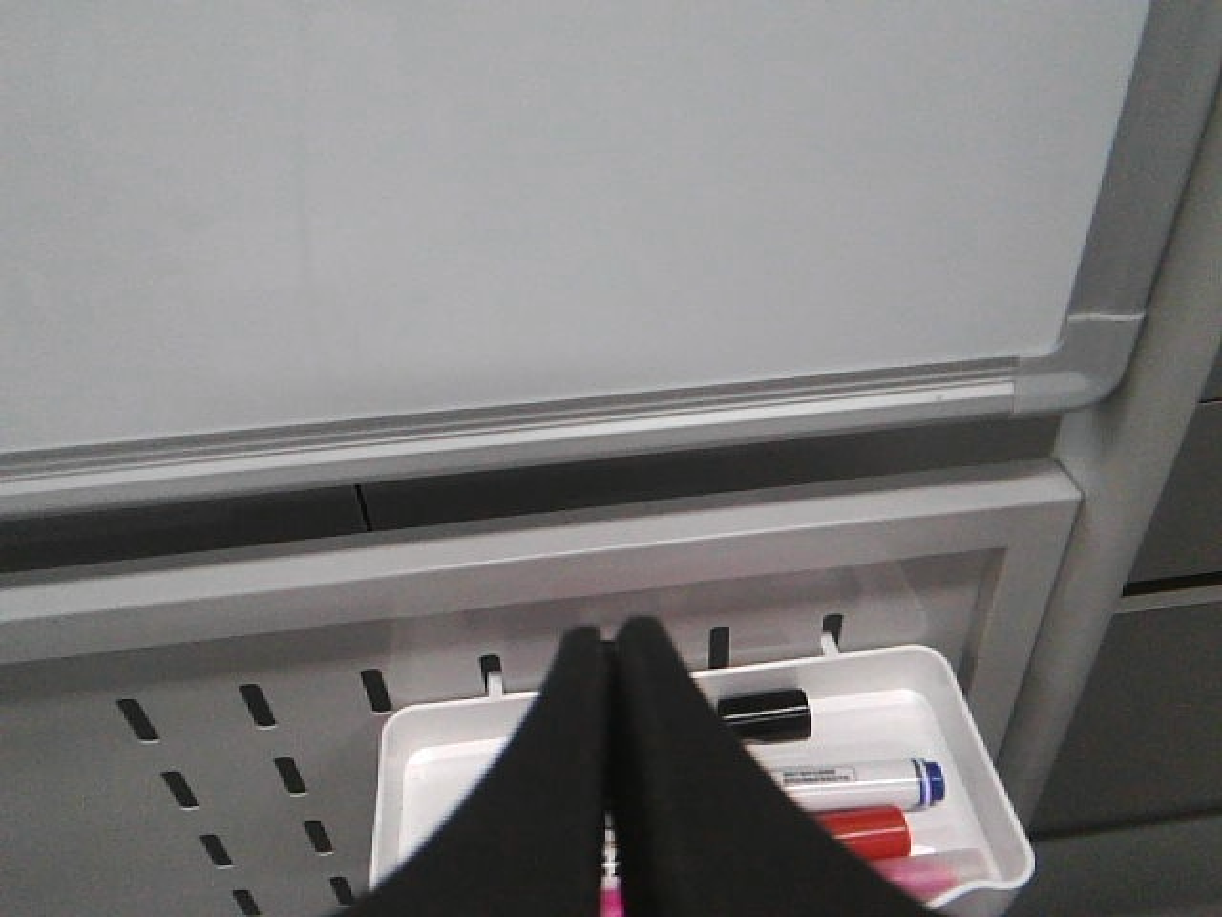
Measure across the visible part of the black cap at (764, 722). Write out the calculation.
Physical size ≈ 1.8 cm
Edge pixels: (762, 693), (766, 742)
Size in the image = sqrt((766 - 762)^2 + (742 - 693)^2) = 49 px
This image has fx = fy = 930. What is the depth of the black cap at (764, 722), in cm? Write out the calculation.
Depth = focal length * physical size / size in the image = 930 * 1.8 / 49 = 34.2 cm
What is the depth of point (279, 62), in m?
0.194
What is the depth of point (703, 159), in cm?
21.7
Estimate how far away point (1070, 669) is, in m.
0.334
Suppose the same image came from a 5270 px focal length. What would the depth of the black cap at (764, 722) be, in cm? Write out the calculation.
Depth = focal length * physical size / size in the image = 5270 * 1.8 / 49 = 193.6 cm
